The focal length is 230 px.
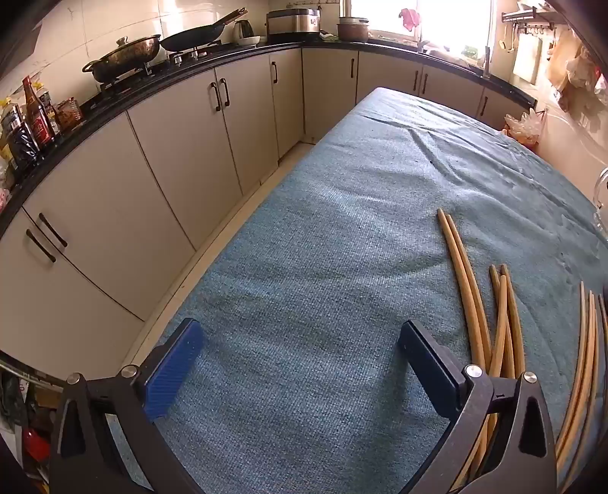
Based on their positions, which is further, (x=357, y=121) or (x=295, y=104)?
(x=295, y=104)

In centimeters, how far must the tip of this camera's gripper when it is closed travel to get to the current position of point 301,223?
5.8

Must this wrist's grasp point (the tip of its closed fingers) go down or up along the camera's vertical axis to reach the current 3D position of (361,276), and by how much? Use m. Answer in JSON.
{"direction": "up", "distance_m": 0.021}

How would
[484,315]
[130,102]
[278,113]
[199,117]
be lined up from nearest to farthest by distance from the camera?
[484,315] < [130,102] < [199,117] < [278,113]

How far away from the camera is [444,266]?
132 mm

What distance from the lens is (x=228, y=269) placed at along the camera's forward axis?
0.433ft

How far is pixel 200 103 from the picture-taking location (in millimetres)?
664

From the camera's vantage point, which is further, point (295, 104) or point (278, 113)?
point (295, 104)

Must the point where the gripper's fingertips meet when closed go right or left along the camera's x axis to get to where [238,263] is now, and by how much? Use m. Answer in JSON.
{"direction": "left", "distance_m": 0.037}

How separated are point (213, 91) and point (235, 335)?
92.3 centimetres

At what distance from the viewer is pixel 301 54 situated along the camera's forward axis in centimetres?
105.1

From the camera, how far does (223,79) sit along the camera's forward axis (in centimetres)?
68.6

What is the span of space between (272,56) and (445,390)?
132.3 centimetres

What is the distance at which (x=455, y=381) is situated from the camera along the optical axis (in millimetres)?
58

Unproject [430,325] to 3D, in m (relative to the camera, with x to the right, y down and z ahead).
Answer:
(0.070, 0.040, 0.111)

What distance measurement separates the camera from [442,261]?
0.442 ft

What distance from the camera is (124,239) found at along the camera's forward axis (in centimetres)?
59.5

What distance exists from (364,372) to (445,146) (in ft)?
0.902

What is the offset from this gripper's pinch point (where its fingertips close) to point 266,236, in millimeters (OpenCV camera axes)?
(-22, -45, 15)

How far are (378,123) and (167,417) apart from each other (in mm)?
347

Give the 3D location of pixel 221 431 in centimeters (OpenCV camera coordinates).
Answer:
(-3.8, 8.3, 8.1)

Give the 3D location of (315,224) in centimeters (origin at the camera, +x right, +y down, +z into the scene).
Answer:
(0.9, -1.9, 15.1)

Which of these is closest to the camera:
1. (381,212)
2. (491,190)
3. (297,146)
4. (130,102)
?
(381,212)

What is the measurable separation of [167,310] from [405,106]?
1.076 m

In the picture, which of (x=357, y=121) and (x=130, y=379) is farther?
(x=357, y=121)

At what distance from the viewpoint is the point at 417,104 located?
0.331 m

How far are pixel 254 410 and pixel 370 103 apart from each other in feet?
1.320
